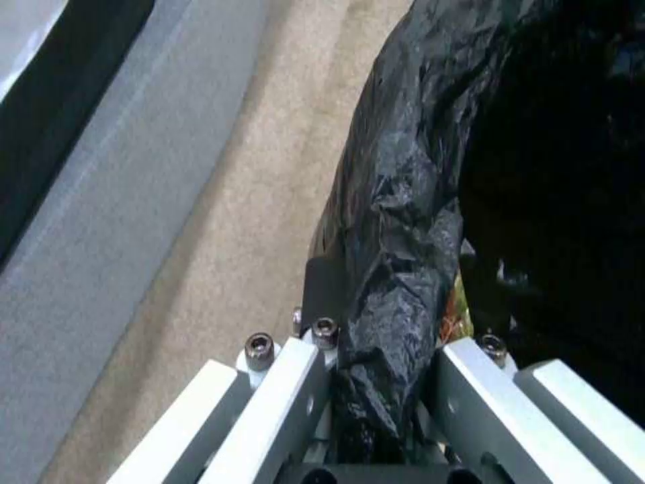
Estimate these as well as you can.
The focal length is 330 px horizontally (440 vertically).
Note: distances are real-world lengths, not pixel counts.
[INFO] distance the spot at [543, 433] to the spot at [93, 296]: 43.2 cm
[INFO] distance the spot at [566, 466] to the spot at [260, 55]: 63.5 cm
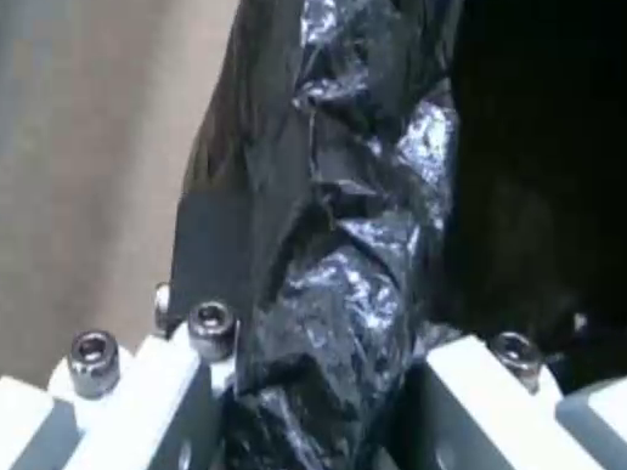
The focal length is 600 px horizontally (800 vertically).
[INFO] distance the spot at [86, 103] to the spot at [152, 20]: 8.8 cm
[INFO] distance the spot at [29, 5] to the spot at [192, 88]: 16.4 cm
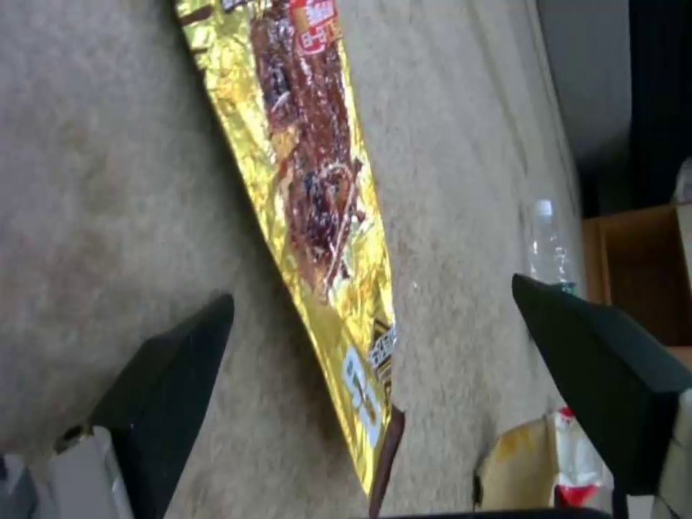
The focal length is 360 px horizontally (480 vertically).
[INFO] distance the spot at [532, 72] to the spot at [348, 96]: 69.8 cm
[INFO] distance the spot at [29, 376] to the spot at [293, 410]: 8.0 cm
